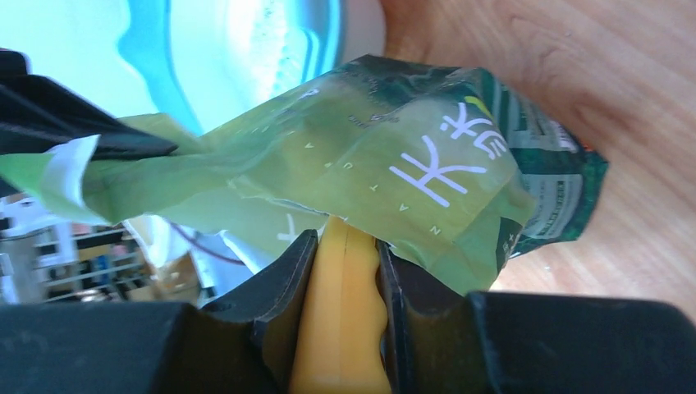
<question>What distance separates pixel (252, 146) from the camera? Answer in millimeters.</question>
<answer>167 mm.</answer>
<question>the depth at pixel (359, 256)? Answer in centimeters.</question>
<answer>10.8 cm.</answer>
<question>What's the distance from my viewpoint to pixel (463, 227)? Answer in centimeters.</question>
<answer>13.5 cm.</answer>
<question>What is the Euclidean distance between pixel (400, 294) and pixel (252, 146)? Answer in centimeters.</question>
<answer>11.4 cm.</answer>
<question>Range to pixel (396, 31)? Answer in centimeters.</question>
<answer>35.7 cm.</answer>
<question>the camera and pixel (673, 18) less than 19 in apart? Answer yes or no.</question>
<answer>Yes.</answer>
